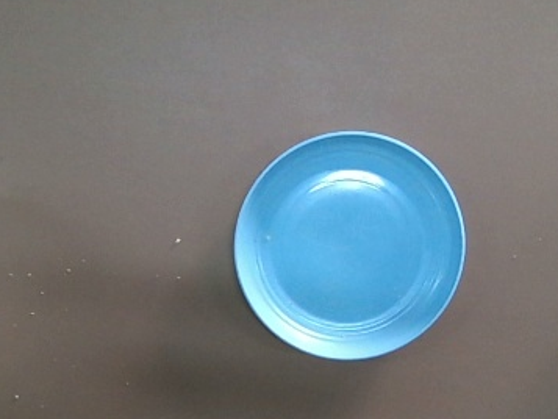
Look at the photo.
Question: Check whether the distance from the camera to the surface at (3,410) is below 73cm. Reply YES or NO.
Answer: YES.

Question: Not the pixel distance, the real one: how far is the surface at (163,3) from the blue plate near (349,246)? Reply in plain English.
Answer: The actual distance between the surface at (163,3) and the blue plate near (349,246) is close to 26.2cm.

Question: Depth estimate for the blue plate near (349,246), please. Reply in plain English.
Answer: The z-distance from the camera to the blue plate near (349,246) is 54.3cm.

